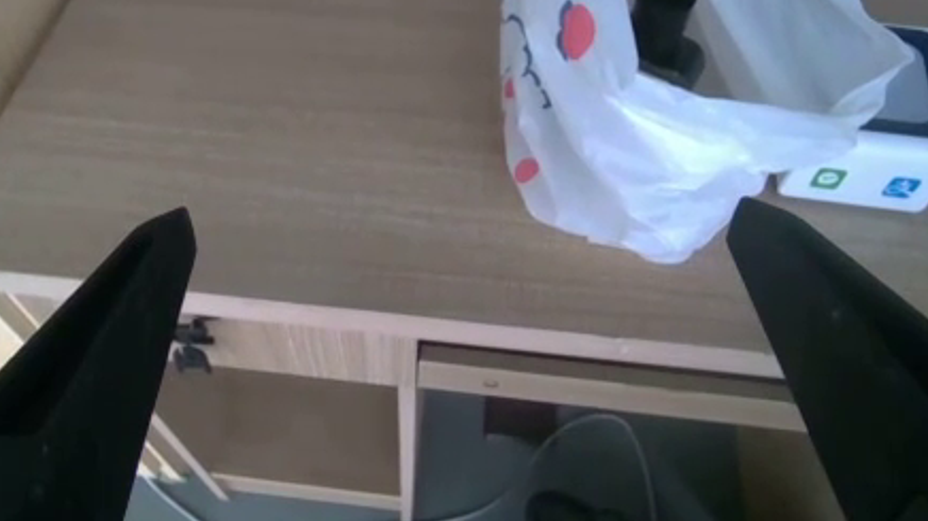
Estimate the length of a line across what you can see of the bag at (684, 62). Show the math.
Actual size ≈ 22.4 cm
Opposite edges: (501, 62), (909, 62)
Size in the image = 909 - 501 = 408 px
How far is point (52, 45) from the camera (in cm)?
55.0
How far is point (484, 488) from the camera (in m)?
1.052
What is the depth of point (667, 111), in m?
0.314
